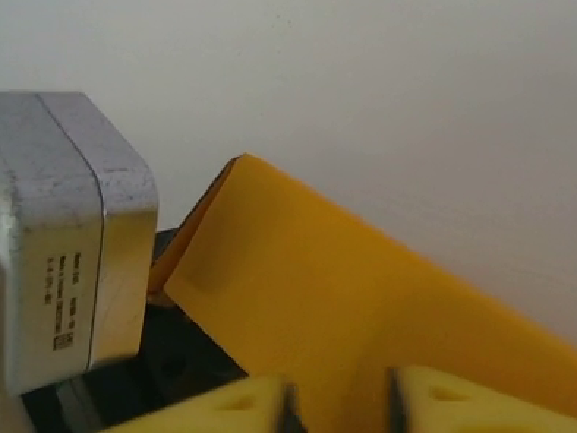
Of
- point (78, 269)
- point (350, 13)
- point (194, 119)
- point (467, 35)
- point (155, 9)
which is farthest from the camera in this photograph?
point (155, 9)

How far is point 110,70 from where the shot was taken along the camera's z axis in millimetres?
364

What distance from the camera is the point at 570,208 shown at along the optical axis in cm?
18.6

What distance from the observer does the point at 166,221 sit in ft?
0.98

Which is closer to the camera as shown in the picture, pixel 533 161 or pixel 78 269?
pixel 78 269

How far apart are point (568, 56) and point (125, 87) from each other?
0.25 m

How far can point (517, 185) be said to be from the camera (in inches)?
7.80

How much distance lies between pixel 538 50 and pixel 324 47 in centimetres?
10.2

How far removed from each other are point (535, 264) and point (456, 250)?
2.8cm

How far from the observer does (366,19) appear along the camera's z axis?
10.21 inches

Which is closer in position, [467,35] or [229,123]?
[467,35]

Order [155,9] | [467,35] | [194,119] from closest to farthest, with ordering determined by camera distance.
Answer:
1. [467,35]
2. [194,119]
3. [155,9]

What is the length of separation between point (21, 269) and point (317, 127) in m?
0.18

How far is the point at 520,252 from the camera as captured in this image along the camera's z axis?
192mm

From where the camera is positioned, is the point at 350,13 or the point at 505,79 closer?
the point at 505,79

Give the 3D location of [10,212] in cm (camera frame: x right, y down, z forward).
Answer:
(-4.1, -0.1, 8.9)

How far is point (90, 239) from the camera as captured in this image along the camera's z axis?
3.81 inches

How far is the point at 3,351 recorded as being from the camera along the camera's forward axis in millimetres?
99

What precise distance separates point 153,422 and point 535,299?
14.7 cm

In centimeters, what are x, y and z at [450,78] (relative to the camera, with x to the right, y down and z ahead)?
(6.6, -5.6, 22.6)

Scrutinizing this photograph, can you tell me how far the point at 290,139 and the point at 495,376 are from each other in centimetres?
18.5

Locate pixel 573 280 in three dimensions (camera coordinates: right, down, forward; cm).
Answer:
(9.3, 2.1, 18.0)

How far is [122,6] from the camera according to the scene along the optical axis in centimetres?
37.8
